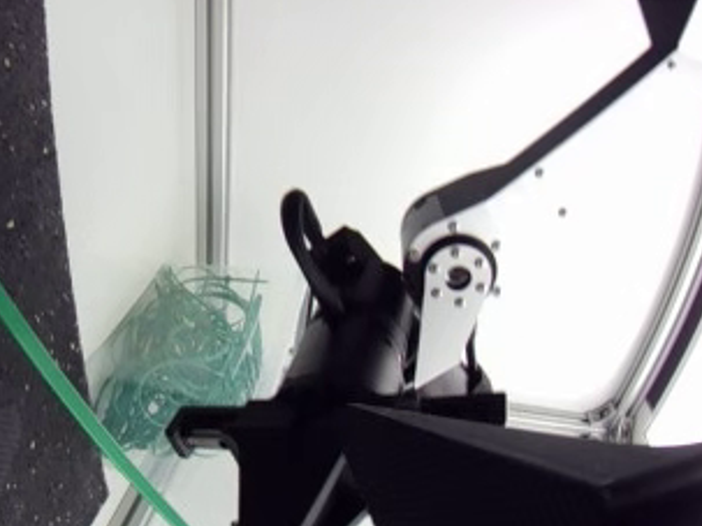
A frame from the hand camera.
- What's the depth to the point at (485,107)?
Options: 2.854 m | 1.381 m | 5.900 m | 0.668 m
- 0.668 m
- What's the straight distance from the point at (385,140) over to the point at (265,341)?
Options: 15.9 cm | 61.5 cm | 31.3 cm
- 31.3 cm
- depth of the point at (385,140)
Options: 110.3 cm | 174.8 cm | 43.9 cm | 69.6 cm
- 69.6 cm
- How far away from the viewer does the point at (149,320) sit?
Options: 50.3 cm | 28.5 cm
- 50.3 cm
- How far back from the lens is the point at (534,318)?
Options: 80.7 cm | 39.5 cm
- 80.7 cm
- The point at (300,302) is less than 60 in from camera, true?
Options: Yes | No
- Yes
